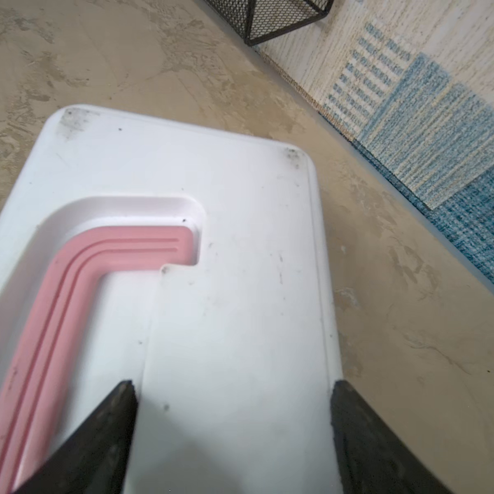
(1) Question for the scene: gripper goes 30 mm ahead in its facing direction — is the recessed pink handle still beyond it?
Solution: Yes
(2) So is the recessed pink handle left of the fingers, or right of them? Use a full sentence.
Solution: To grasp the recessed pink handle, the jaws have to slide left.
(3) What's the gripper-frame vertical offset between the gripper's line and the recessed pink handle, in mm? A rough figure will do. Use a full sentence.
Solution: In the gripper frame, the vertical correction needed to align with the recessed pink handle is 34 mm up.
